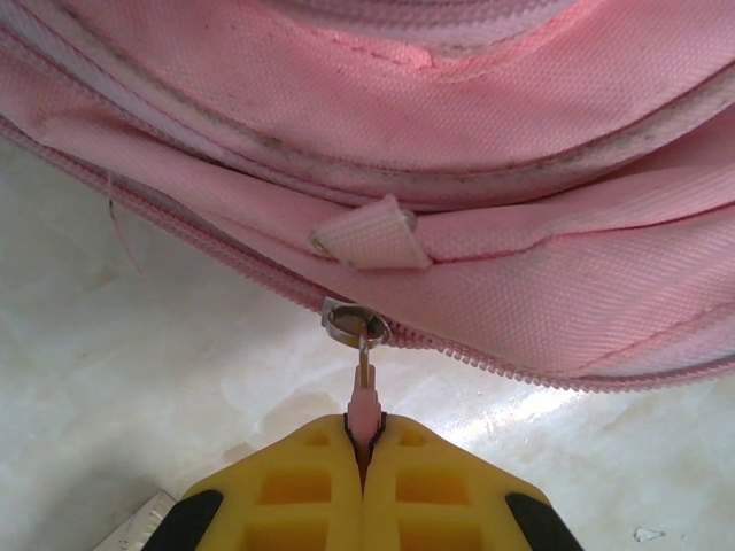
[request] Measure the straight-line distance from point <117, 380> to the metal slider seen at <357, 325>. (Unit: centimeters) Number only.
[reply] 9.0
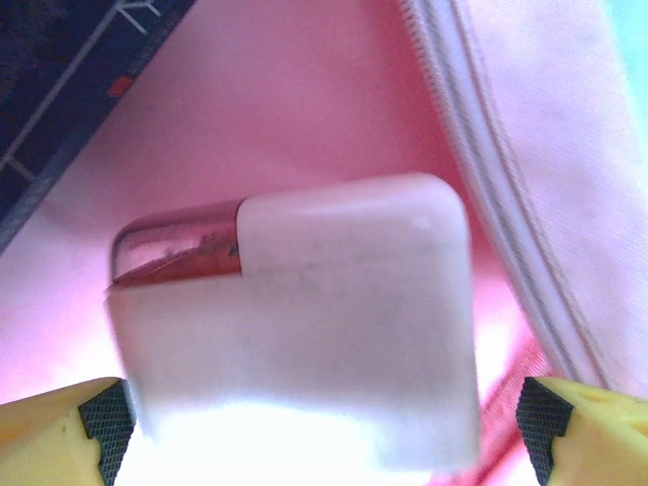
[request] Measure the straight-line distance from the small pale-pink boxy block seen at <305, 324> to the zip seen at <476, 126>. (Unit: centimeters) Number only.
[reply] 6.2
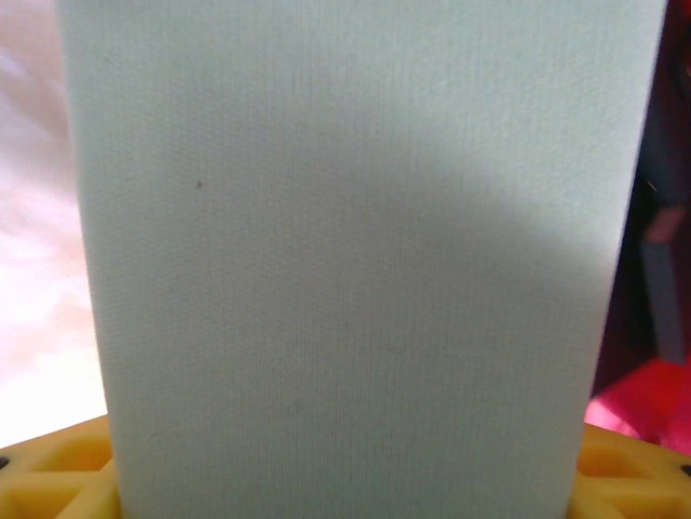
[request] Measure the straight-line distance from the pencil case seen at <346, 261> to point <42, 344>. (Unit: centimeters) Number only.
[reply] 17.5
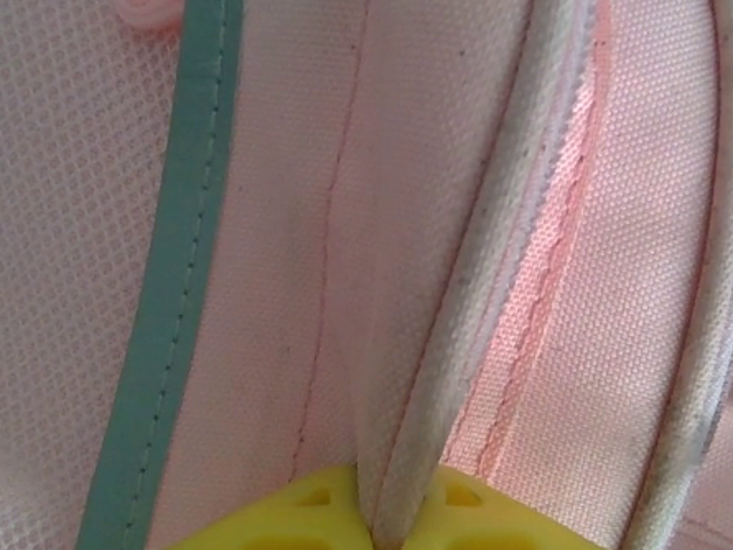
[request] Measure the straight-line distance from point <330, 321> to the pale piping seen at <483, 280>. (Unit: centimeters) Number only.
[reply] 3.1
